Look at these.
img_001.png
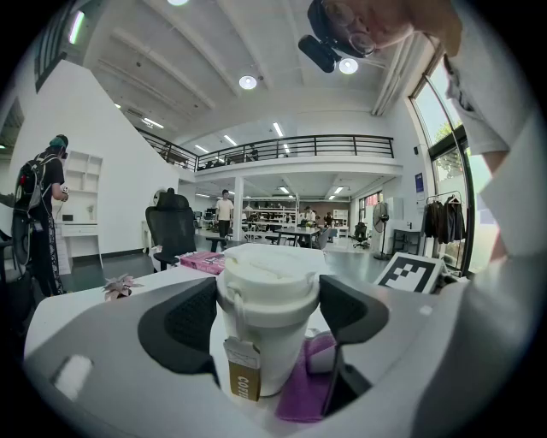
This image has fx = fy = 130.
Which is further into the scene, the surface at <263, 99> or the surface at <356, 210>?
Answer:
the surface at <356, 210>
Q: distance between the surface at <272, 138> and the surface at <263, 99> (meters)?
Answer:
~2.50 m
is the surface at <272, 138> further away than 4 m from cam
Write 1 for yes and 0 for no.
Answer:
1
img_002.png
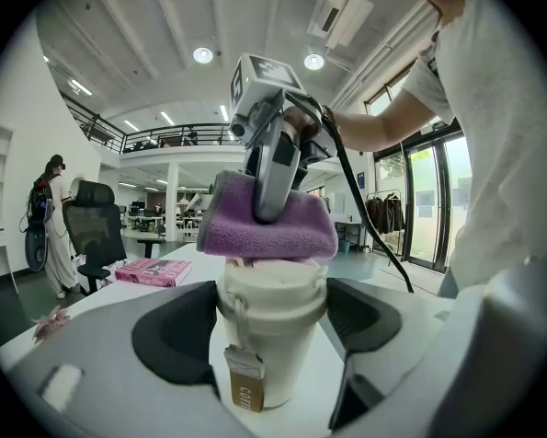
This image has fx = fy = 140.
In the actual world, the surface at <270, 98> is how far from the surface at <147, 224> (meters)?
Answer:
~8.25 m
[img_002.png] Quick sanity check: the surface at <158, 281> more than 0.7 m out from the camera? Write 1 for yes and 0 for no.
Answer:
0
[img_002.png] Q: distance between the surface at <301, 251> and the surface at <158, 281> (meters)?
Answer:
~0.45 m
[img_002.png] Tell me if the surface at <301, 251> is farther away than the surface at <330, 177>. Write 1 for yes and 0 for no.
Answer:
0
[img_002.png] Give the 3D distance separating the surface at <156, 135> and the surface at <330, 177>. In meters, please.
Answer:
~6.67 m
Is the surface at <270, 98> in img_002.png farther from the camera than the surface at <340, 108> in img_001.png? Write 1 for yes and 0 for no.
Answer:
0
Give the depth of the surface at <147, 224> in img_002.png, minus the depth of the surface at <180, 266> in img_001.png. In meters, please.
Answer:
5.01 m
